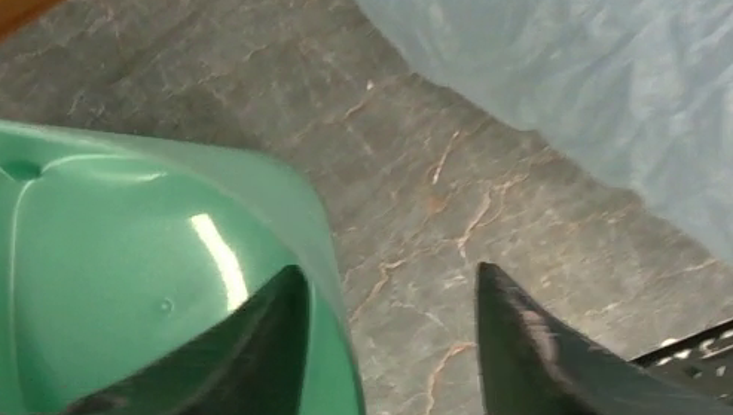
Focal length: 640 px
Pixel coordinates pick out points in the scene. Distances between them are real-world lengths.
Please estimate how far the spot at (528,168) lies from the spot at (289,43).

154 mm

what is distance of the spot at (628,339) to the camera

388 mm

Tell me the distance between the camera and the spot at (36,97).

355 mm

Checking: how far is the spot at (712,168) from my camera right now?

187 mm

